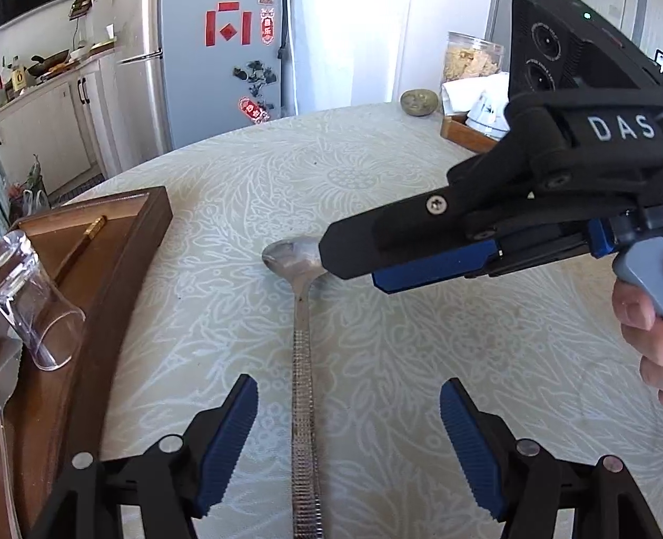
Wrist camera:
- how far away is the brown wooden tray seen at 138,243 from the camera in this shot
If something is missing from the image, reply can't see it.
- Approx. 6.8 in
- How far is the jar seen at 469,58 to pixel 167,327? If something is missing from the image, reply can't see it.
- Approx. 20.5 in
- Let me check the distance from pixel 490,164 to pixel 545,203.
- Approx. 0.8 in
- i need the depth for the metal spoon seen at 304,369
If something is missing from the image, reply can't see it.
- Approx. 5.3 in
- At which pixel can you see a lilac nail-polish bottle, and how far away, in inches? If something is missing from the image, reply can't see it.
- can't see it
- Pixel 261,466 to pixel 195,78, how far?
- Approx. 32.8 in
